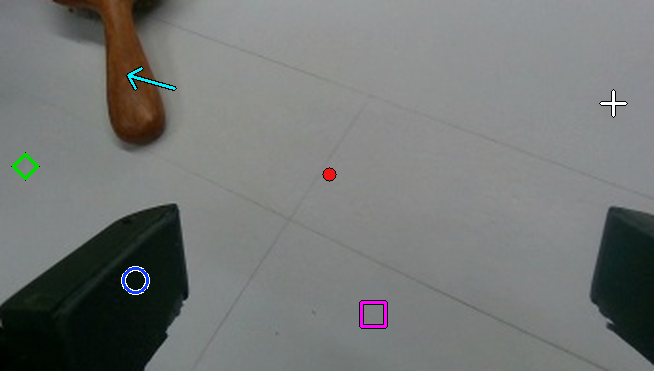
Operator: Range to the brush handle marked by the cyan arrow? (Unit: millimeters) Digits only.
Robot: 245
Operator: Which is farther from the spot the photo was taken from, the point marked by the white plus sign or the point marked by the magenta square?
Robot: point marked by the white plus sign
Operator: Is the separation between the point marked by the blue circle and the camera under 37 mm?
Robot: No.
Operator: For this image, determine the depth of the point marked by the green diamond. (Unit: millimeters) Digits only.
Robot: 245
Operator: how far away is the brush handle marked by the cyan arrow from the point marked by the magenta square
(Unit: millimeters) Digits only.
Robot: 192
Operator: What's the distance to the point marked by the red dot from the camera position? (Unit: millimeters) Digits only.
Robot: 224
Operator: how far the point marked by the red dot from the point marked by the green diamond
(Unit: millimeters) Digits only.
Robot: 176
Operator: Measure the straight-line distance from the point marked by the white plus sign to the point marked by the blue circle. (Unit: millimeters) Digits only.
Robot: 263
